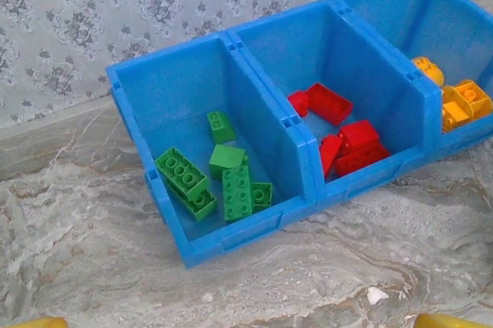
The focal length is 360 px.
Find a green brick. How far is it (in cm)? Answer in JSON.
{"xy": [183, 175], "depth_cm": 41.5}
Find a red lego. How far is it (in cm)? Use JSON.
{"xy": [325, 103], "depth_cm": 49.5}
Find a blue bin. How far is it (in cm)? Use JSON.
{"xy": [352, 42], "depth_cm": 44.5}
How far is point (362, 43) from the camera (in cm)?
43.0
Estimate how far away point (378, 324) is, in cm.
36.6
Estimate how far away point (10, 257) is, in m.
0.423
